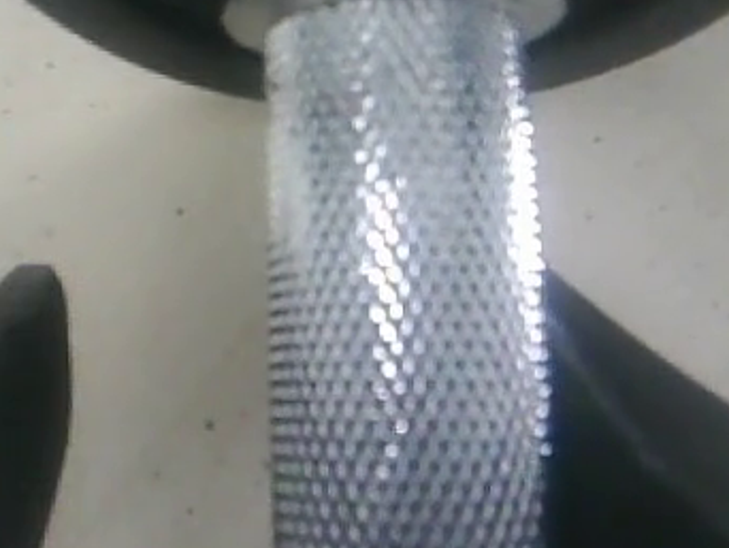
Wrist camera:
[INFO] distance between the bar @ 401,316 and point 576,167 (cm): 6.6
[INFO] depth of the bar @ 401,316 (cm): 8.4
[INFO] point 393,101 or point 58,105 nearer camera: point 393,101
[INFO] camera depth of point 576,167 (cm): 14.2
